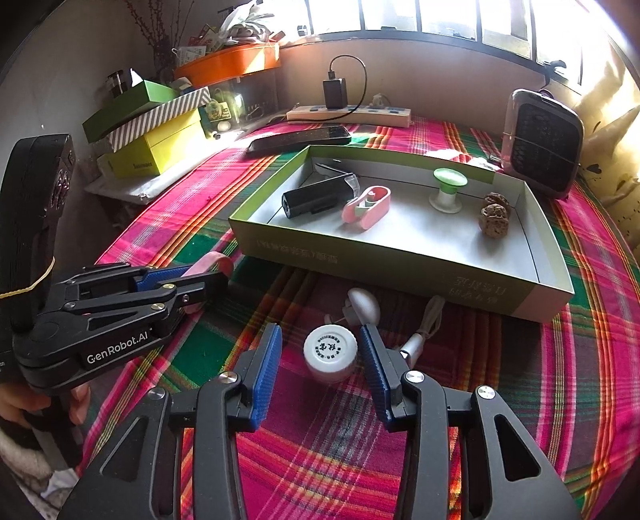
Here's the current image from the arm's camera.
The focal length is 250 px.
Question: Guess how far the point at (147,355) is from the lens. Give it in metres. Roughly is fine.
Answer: It's 0.14 metres away.

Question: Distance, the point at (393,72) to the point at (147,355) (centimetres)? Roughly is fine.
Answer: It comes to 67 centimetres.

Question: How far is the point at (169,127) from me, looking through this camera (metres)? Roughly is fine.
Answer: Around 0.36 metres.

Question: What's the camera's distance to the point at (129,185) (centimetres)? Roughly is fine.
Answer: I'd say 40 centimetres.

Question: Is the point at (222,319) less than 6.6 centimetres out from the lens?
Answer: nope

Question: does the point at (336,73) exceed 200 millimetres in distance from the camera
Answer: yep

